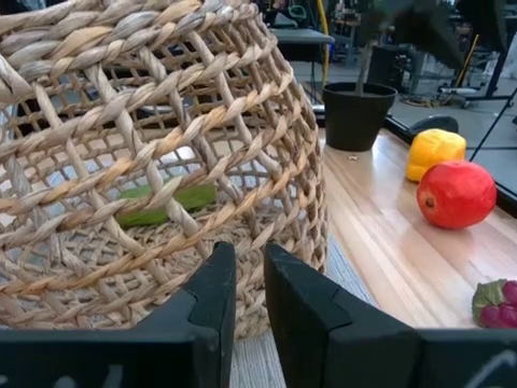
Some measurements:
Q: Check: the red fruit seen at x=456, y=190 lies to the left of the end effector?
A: No
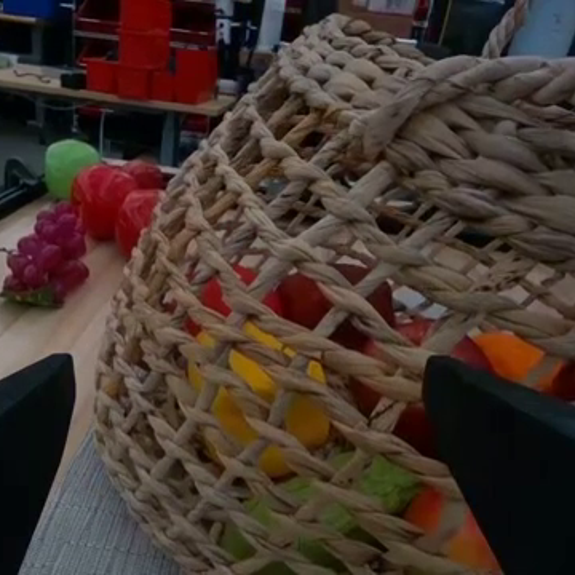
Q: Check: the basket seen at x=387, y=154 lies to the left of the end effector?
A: No
